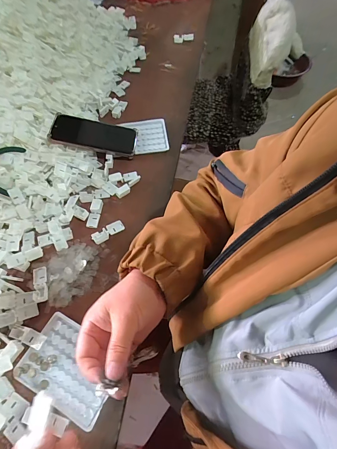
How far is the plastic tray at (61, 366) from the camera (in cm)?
36.8
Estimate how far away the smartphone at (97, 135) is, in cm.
56.5
